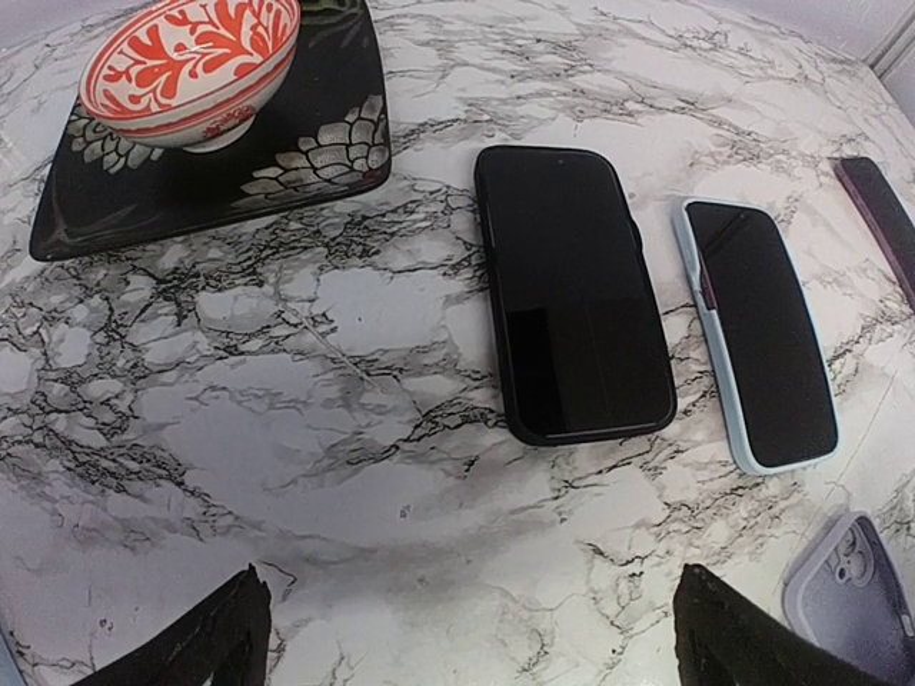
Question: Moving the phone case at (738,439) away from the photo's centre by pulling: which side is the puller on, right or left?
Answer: right

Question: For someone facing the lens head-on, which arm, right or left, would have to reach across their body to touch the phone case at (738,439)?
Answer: right

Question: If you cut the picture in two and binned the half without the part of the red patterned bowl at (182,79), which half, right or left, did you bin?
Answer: right

